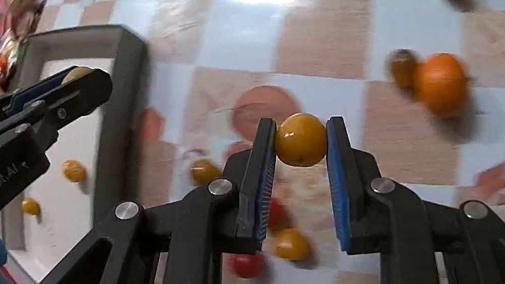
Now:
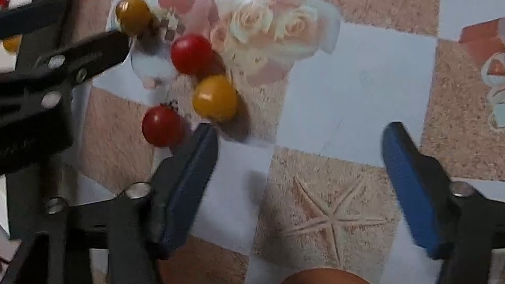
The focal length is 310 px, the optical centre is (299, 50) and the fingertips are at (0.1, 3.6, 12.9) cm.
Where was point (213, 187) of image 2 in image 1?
out of view
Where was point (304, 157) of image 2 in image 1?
[360, 276]
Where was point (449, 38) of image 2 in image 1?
[467, 185]
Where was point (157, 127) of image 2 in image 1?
[243, 265]
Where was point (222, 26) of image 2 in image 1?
[288, 186]
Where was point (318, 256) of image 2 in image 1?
out of view
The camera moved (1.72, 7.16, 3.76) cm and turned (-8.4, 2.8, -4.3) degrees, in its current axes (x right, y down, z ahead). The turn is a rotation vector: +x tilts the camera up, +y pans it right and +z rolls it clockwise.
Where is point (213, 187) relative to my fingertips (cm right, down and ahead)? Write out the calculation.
Match in image 1: out of view, so can't triangulate
Estimated depth ≈ 14.2 cm
Right of the camera ≈ -4.4 cm
Down from the camera ≈ 7.0 cm
Offset = (right, down, depth) - fingertips = (-4.4, 7.0, 14.2) - (0.1, 3.6, 12.9) = (-4.5, 3.4, 1.3) cm
Between the fingers? no
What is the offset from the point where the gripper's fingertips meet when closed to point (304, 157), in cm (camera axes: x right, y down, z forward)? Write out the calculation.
Match in image 1: (360, 276)
Lens distortion: too large to triangulate
Estimated depth ≈ 13.8 cm
Right of the camera ≈ 0.2 cm
Down from the camera ≈ 5.0 cm
Offset = (right, down, depth) - fingertips = (0.2, 5.0, 13.8) - (0.1, 3.6, 12.9) = (0.1, 1.4, 0.9) cm
Between the fingers? maybe
